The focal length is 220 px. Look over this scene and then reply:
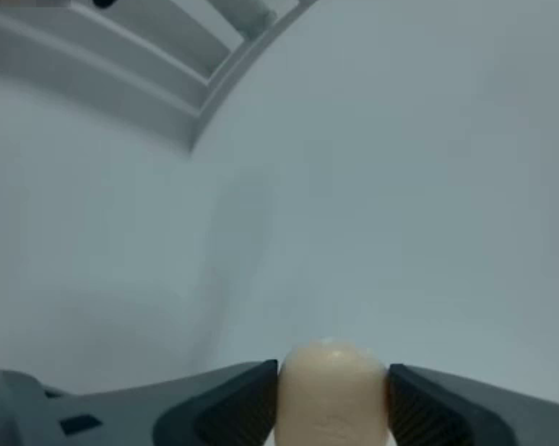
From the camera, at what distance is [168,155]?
685 millimetres

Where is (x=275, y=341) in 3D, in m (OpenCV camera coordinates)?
(-0.015, 0.206, 0.354)

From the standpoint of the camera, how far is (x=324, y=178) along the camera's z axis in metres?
0.366

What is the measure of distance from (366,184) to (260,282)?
0.839ft

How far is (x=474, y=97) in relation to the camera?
0.230m

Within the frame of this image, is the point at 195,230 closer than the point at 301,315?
No

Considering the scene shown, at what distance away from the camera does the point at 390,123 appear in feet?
1.020

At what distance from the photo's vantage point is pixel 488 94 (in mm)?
216

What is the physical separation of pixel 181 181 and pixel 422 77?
27.25 inches

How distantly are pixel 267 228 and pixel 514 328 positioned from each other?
0.418 metres

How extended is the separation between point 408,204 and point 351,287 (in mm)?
145

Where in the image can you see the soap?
(332, 417)

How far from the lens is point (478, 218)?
0.659ft

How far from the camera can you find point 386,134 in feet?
1.021

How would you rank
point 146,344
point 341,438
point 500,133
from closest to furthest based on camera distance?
point 341,438 < point 500,133 < point 146,344

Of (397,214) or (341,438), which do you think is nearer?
(341,438)

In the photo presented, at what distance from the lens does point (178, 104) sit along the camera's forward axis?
2.441ft

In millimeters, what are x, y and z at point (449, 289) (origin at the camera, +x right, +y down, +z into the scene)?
(206, 78, 205)
